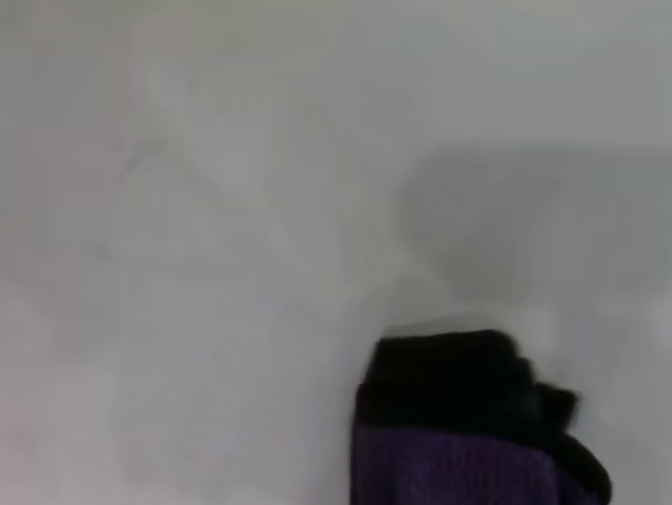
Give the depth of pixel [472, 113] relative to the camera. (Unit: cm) 23.4
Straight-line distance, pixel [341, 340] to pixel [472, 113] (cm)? 8.2
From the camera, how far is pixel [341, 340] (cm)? 22.7
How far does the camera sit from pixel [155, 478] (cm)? 21.5
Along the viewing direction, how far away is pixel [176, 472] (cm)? 21.6
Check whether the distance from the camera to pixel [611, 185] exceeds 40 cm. Nope.
